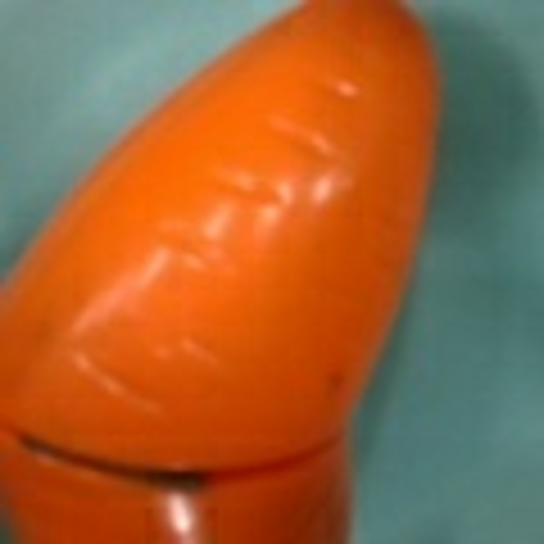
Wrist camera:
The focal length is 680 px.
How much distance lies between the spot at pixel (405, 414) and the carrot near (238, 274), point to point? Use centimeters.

about 4.8 centimeters

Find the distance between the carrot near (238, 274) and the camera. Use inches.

about 2.1 inches

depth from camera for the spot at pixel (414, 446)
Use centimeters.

about 9.4 centimeters

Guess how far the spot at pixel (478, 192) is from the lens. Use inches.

about 3.4 inches

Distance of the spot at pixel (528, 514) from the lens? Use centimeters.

about 9.4 centimeters

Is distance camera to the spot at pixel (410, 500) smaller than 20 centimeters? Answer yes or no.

yes

